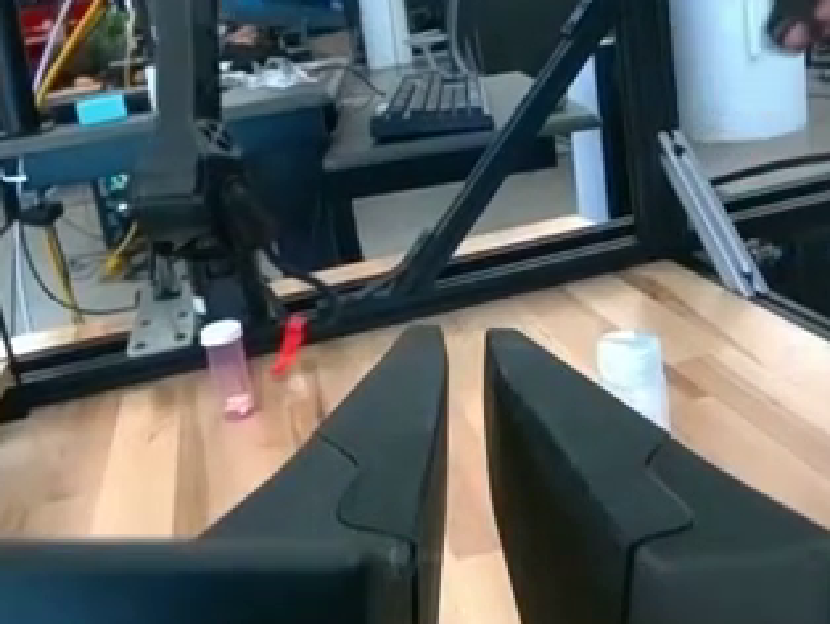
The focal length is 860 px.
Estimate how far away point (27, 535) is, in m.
0.468
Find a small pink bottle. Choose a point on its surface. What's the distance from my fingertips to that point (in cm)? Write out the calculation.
Where the fingertips would meet: at (467, 363), depth ≈ 11.0 cm
Small pink bottle: at (226, 334), depth ≈ 55.5 cm
Forward = object depth - fingertip depth = 55.5 - 11.0 = 44.5 cm
Right of the fingertips ≈ -11.5 cm
Down from the fingertips ≈ 5.9 cm
Straight-line distance = √(forward² + right² + down²) = √(44.5² + (-11.5)² + 5.9²) = 46.3 cm
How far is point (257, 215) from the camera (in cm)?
66.4
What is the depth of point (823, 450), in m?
0.425
